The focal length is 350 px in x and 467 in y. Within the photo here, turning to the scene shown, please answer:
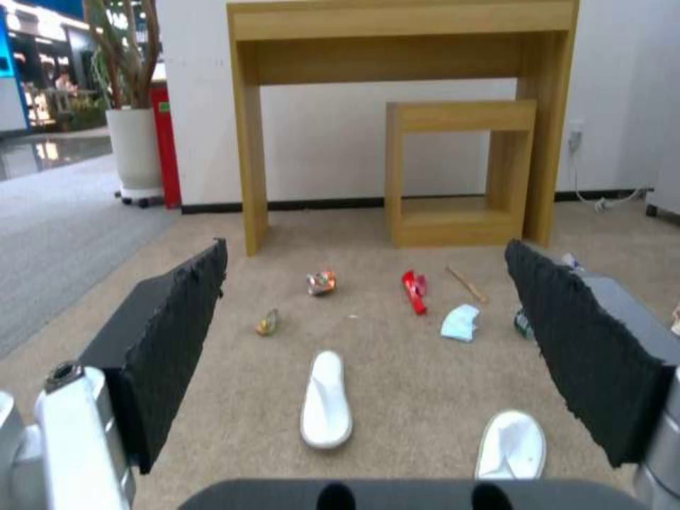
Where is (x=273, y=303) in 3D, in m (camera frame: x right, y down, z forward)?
(-0.234, 0.133, 1.178)

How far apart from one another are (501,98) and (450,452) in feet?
5.907

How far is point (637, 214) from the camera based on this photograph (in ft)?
6.155

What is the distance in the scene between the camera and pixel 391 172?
5.315 feet

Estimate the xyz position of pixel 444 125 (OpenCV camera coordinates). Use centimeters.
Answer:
(44.5, -40.9, 144.7)

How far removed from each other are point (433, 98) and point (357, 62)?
568mm

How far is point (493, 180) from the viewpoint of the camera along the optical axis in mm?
1771

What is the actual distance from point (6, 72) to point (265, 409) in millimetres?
8519

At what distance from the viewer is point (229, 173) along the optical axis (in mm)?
2059

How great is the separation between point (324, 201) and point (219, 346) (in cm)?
124.4

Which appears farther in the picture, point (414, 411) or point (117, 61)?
point (117, 61)

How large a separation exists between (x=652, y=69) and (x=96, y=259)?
308.8 cm

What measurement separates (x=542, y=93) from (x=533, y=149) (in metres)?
0.182

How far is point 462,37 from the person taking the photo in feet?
5.337

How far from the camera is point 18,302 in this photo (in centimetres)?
123.2

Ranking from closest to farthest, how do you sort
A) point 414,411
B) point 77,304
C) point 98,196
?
point 414,411, point 77,304, point 98,196

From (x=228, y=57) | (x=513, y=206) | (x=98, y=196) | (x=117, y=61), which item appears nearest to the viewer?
(x=513, y=206)

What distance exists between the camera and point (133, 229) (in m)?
1.904

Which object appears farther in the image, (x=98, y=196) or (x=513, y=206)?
(x=98, y=196)

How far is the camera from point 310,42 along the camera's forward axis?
5.321ft

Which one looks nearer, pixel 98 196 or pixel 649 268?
pixel 649 268

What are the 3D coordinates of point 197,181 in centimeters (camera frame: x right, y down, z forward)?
(-88.1, -32.6, 206.3)

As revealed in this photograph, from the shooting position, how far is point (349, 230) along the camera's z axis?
177.2cm
